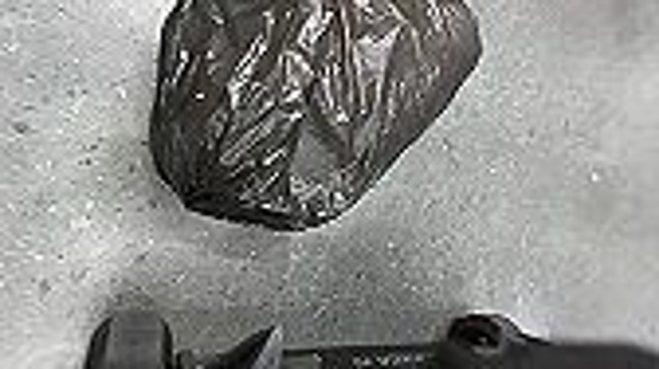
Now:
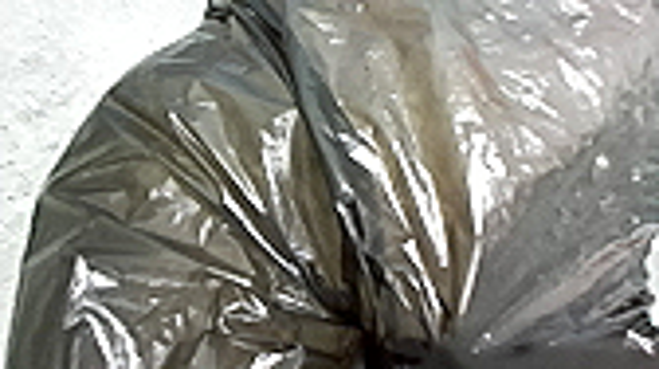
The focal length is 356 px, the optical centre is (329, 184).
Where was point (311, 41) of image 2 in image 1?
out of view
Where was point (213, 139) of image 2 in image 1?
out of view
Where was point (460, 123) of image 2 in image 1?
out of view
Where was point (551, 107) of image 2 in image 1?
out of view
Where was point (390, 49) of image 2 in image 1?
out of view
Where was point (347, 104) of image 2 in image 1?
out of view
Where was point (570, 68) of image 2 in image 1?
out of view
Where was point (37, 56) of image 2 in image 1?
out of view
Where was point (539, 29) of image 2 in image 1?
out of view
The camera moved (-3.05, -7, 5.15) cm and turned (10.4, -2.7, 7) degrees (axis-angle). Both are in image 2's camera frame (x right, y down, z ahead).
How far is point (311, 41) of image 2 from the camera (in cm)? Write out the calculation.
Match in image 1: out of view, so can't triangulate
Estimated depth: about 12.4 cm
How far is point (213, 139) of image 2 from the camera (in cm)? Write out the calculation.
Match in image 1: out of view, so can't triangulate
Estimated depth: about 12.4 cm
